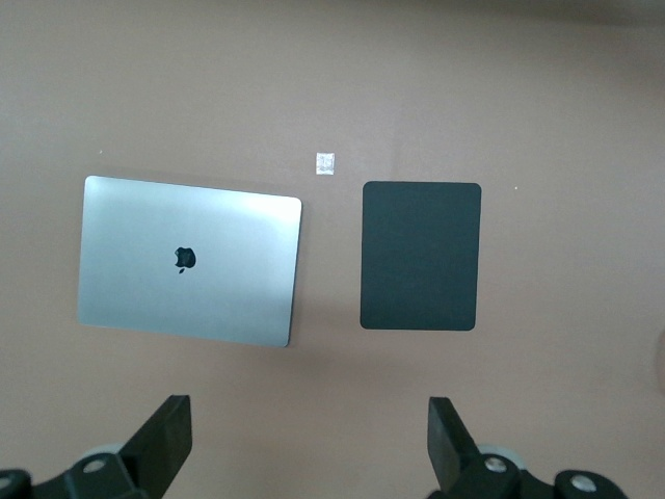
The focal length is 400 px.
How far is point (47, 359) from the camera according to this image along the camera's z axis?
585 millimetres

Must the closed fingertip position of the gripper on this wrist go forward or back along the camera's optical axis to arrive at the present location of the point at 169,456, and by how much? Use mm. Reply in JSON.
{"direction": "back", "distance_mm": 31}

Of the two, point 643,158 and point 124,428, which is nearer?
point 643,158

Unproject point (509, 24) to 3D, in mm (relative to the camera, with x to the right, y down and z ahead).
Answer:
(234, -309, 536)

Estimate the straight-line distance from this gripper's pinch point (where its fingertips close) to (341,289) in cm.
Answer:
40.5

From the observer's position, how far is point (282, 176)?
55.8cm

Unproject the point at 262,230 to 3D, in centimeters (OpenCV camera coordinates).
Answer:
(-10.1, -3.3, 55.3)

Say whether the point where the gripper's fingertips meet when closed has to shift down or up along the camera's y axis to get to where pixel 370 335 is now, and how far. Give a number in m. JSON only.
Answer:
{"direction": "down", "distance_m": 0.053}

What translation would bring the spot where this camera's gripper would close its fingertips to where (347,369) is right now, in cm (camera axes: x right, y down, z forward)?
(2.7, 10.4, 41.4)

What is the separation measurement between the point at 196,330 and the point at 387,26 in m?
0.493

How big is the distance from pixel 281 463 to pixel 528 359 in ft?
1.281

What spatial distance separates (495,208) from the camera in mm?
556

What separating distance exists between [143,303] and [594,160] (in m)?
0.657

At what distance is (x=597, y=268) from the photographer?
561 mm

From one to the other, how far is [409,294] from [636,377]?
0.349m

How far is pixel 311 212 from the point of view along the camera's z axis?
561mm

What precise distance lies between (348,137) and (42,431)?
0.624 m

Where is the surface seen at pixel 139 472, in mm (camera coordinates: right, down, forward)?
(-56, 63, 115)

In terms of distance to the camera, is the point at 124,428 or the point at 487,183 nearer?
the point at 487,183

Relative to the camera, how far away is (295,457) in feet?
1.938

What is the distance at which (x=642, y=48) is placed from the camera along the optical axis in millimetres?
536

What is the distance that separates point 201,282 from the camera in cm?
56.1

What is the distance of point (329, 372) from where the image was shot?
57.9 centimetres

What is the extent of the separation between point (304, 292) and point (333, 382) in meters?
0.136
